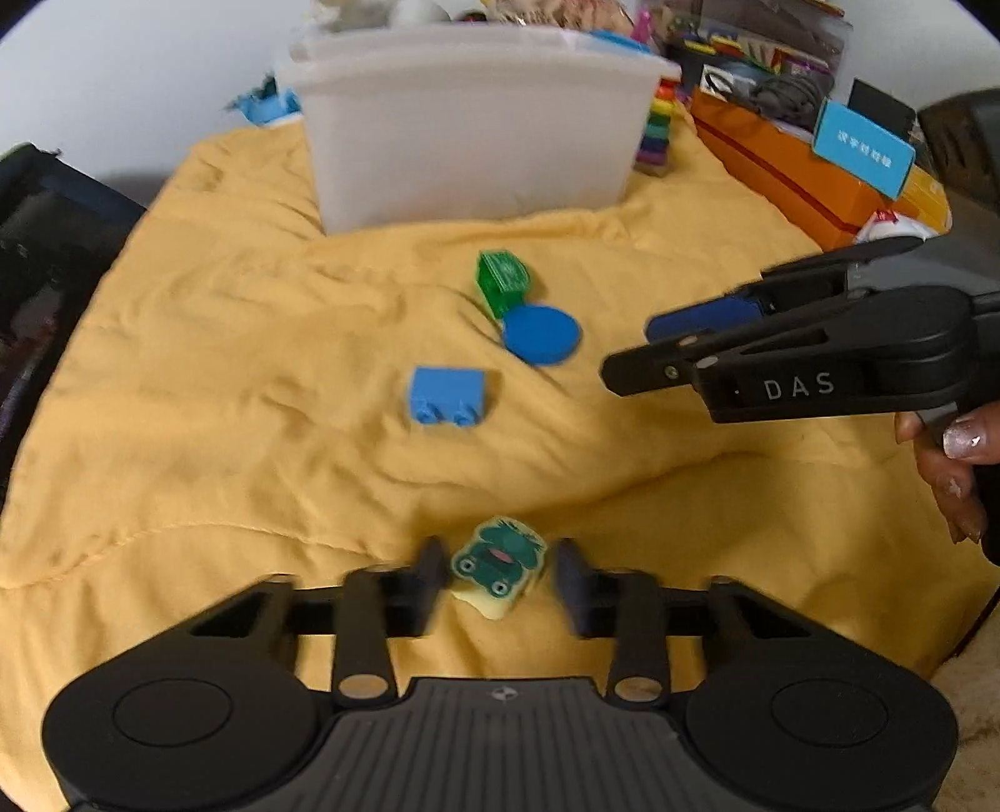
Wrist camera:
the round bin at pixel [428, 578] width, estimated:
no round bin in view
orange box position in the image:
[780, 168]
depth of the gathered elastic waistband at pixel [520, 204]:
not found
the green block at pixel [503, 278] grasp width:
27 millimetres
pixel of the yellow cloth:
[249, 374]
